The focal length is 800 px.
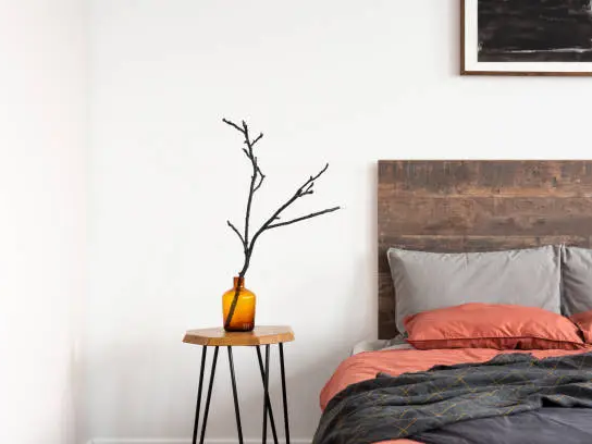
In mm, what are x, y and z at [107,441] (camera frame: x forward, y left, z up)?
(3681, 864, -1003)

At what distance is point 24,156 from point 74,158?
640 mm

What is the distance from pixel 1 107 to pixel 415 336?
1706mm

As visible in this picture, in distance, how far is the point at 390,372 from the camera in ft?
8.56

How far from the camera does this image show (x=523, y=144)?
3.66m

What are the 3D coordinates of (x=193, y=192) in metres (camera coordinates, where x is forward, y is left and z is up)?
(3.68, 0.47, 0.14)

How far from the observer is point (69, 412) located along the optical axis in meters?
3.43

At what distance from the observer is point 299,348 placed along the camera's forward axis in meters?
3.67

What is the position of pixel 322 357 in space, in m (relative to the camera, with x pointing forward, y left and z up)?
(3.66, -0.12, -0.62)

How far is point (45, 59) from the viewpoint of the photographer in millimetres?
3078

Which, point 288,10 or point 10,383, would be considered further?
point 288,10

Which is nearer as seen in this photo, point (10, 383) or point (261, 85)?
point (10, 383)

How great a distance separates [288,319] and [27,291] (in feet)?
4.09

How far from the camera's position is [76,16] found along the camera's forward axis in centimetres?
352

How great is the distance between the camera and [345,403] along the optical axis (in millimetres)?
2223

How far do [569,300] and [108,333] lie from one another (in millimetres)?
2055

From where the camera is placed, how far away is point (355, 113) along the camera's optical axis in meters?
3.69

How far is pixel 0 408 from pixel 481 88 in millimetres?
2433

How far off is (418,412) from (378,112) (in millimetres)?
2011

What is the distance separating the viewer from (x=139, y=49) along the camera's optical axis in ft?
12.2
